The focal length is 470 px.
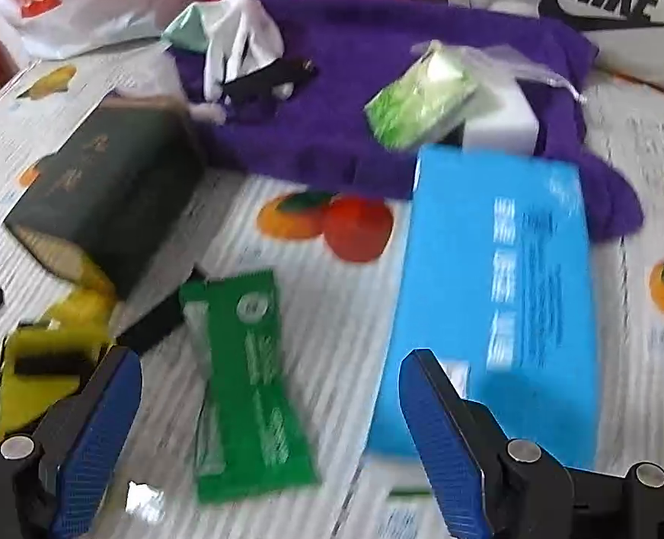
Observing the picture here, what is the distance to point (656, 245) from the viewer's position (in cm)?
24.5

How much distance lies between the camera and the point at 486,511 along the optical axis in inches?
2.73

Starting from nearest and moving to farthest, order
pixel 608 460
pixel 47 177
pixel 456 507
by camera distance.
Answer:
pixel 456 507, pixel 608 460, pixel 47 177

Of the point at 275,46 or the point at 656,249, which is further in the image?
the point at 275,46

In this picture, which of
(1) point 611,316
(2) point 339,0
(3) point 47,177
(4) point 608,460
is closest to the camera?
(4) point 608,460

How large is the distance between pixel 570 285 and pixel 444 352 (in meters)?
0.062

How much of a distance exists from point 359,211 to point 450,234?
9.6 centimetres

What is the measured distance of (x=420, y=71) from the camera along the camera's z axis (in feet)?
0.914

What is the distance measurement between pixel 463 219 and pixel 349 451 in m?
0.116

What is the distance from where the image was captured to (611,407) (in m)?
0.199

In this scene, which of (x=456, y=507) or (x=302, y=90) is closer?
(x=456, y=507)

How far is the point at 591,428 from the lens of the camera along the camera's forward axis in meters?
0.147

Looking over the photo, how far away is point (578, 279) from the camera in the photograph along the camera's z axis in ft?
0.581

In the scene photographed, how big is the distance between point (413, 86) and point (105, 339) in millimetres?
235

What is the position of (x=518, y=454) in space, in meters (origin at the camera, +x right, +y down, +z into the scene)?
(0.036, 0.035, 0.079)

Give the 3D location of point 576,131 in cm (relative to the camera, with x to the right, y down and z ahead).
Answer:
(15.8, -8.4, 26.2)

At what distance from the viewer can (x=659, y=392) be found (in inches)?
7.78

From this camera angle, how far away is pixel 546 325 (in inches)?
6.59

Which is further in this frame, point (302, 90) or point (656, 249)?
point (302, 90)

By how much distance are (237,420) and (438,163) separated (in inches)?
6.16

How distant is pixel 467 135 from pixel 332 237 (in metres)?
0.108

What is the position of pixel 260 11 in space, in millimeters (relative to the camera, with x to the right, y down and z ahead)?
(-59, -229, 368)

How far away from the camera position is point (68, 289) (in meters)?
0.274
